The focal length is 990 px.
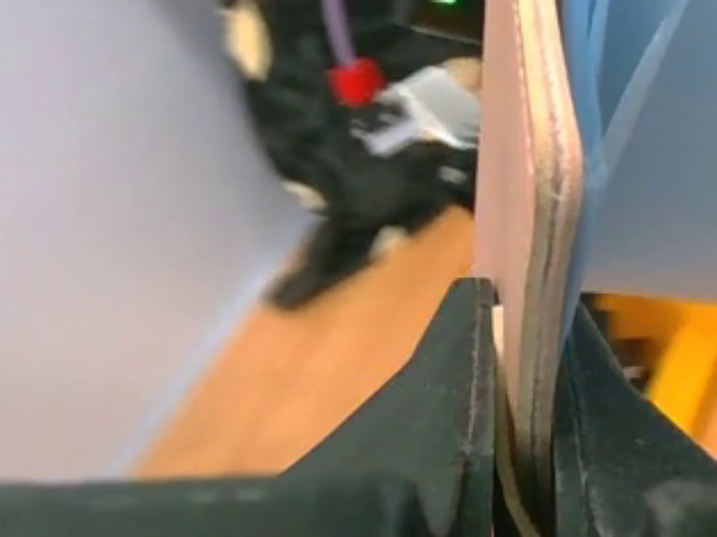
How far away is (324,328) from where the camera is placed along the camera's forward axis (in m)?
0.89

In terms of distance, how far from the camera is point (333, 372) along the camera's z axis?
836 millimetres

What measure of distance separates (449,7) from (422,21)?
1.4 centimetres

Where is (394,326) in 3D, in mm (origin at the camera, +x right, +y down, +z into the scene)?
(33, 47, 826)

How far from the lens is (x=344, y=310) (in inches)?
34.92

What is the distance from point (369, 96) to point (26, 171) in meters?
0.45

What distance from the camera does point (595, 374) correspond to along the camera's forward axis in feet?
0.35

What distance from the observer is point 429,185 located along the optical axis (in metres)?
0.87

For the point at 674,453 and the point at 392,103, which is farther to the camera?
the point at 392,103

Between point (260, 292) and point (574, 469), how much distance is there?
924 mm

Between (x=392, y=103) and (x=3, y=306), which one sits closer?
(x=392, y=103)

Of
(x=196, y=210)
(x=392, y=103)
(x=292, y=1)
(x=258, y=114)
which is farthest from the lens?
(x=196, y=210)

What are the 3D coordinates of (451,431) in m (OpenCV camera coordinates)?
(0.009, 0.015, 0.094)

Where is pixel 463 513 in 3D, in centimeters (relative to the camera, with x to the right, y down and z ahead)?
(0.8, 1.8, 7.6)

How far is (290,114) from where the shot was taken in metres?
0.88

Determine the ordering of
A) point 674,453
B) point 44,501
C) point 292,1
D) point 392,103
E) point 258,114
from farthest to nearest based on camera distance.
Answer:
point 258,114, point 292,1, point 392,103, point 674,453, point 44,501

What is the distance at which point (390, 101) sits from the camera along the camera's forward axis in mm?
521

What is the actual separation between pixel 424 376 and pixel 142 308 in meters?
0.86

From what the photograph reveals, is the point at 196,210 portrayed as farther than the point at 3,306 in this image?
Yes

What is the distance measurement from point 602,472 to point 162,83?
2.953 ft

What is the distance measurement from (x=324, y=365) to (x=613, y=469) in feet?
2.54

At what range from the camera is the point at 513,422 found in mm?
100

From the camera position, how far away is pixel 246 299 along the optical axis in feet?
3.29
